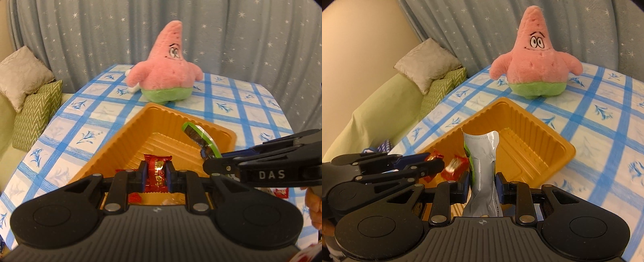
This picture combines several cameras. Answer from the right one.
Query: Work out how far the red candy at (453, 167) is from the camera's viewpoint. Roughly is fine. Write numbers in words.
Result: Thirty-one centimetres
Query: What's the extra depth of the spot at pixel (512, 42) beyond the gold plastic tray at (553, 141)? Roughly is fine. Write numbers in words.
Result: Forty-four centimetres
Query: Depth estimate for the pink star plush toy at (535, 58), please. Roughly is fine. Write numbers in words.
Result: Twenty-nine centimetres
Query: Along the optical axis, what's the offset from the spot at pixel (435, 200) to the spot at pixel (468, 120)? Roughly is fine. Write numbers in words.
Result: Twenty-six centimetres
